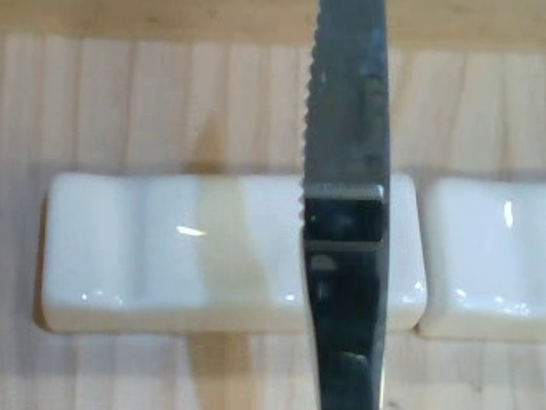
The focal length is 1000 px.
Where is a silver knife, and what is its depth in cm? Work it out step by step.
Pixel: (347, 125)
Opposite edges: (303, 208), (388, 208)
Apparent span = 388 − 303 = 85 px
Physical span ≈ 1.3 cm
Depth = focal length × physical span ÷ apparent span = 1000 × 1.3 ÷ 85 = 15.3 cm
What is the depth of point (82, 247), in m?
0.274
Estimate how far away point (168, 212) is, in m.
0.277
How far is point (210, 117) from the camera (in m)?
0.307
